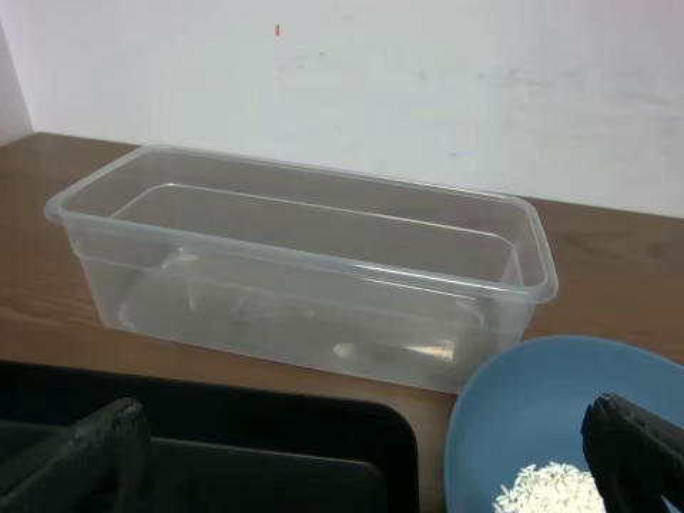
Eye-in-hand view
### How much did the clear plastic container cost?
Can't tell from the photo

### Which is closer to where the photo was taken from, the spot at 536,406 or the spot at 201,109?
For the spot at 536,406 versus the spot at 201,109, closer to the camera is the spot at 536,406.

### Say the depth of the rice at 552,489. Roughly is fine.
The rice at 552,489 lies at roughly 0.23 m from the camera.

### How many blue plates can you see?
One

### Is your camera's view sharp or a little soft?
A little soft

